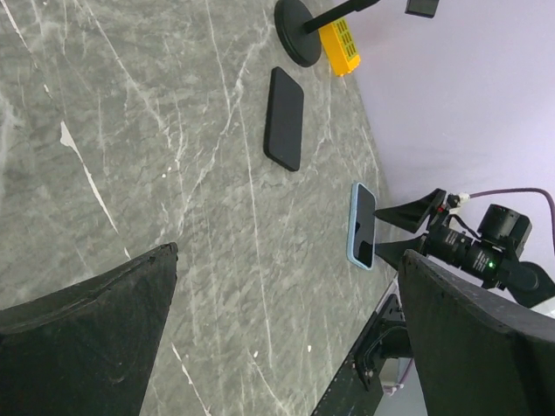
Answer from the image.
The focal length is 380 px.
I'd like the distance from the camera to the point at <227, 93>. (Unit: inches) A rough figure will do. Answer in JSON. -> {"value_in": 18}
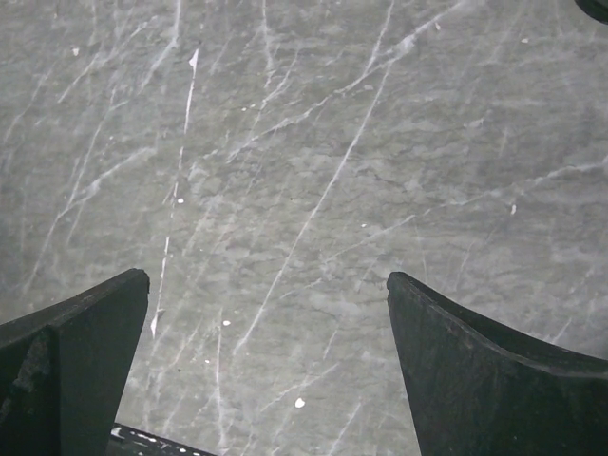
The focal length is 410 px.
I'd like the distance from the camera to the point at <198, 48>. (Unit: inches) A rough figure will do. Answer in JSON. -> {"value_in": 18}
